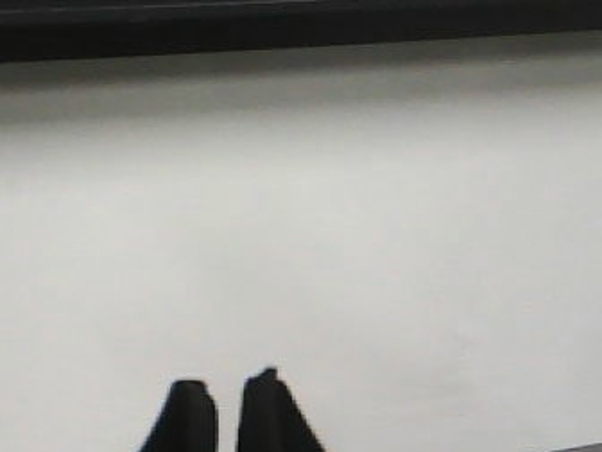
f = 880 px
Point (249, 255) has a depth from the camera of 494 millimetres.
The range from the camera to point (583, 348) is 598 millimetres.
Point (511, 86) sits 508 millimetres from the camera.
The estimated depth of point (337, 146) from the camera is 486 millimetres.
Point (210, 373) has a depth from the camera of 514 millimetres.
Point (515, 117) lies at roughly 516 millimetres from the camera.
